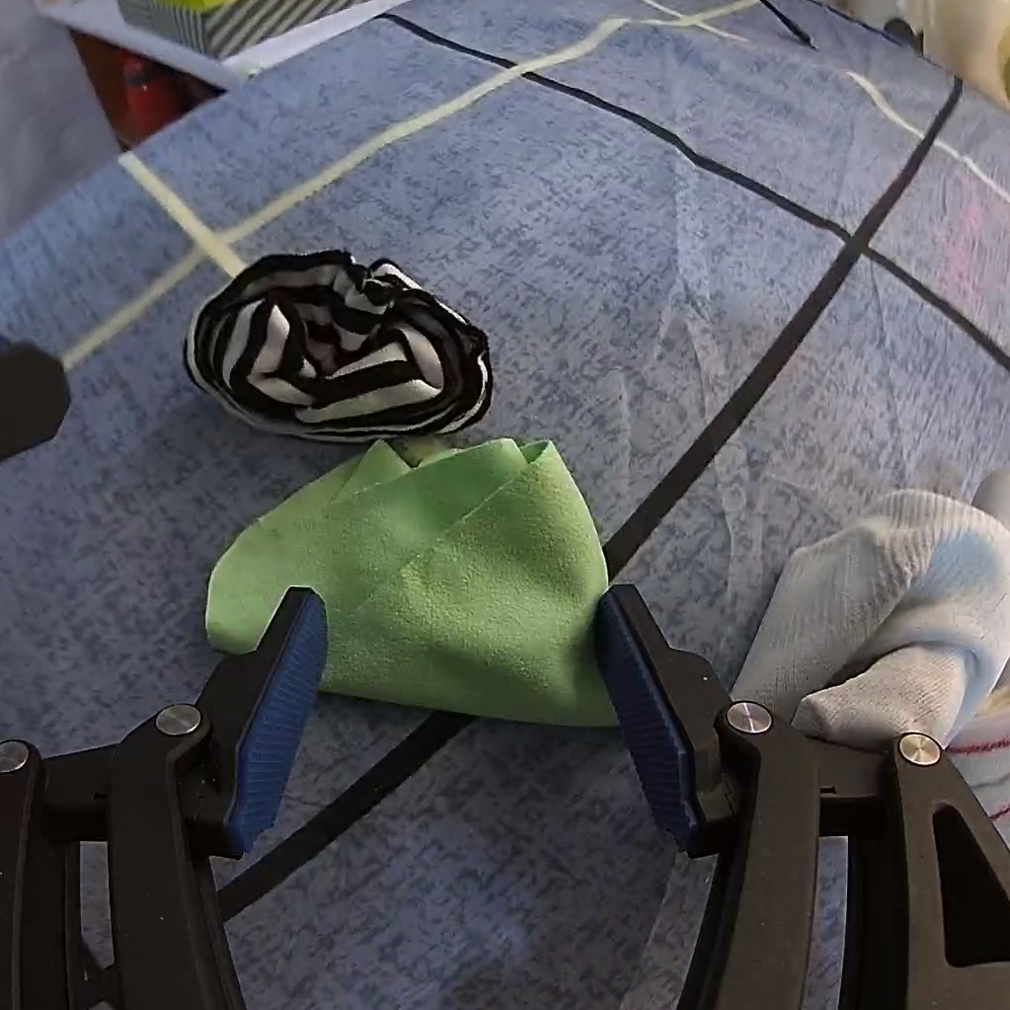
What's the grasp width for the green cloth?
A) 20 millimetres B) 51 millimetres C) 12 millimetres D) 32 millimetres
B

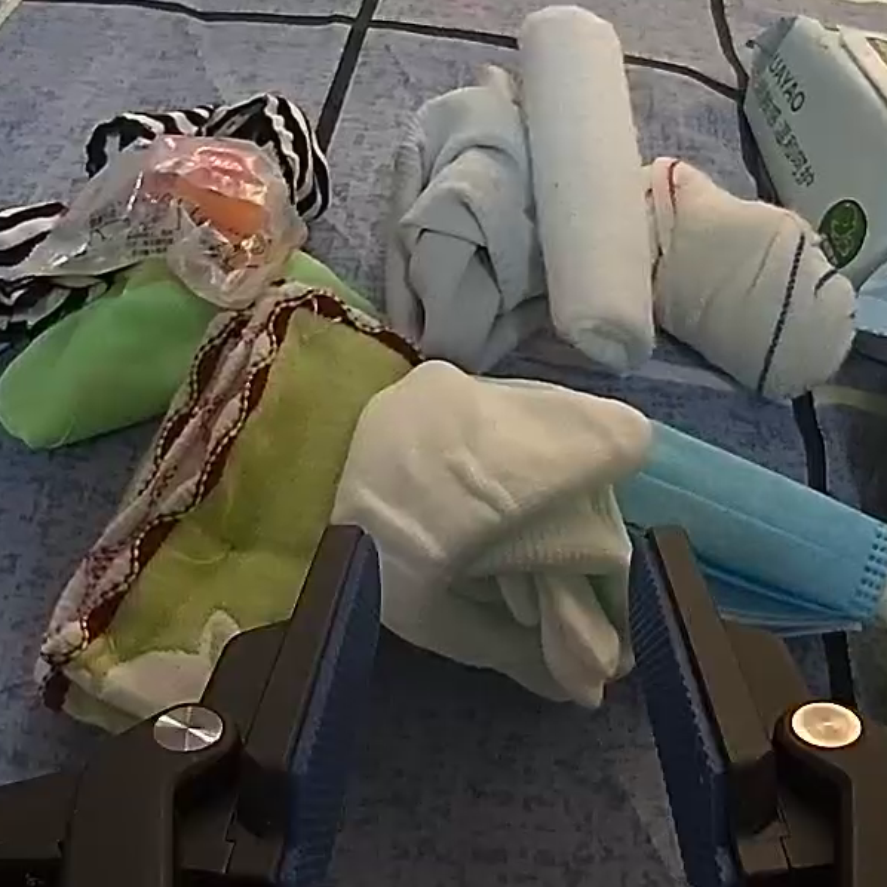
What's the grasp width for the pale bundled sock at <752, 294>?
A) 22 millimetres B) 48 millimetres C) 15 millimetres D) 32 millimetres
B

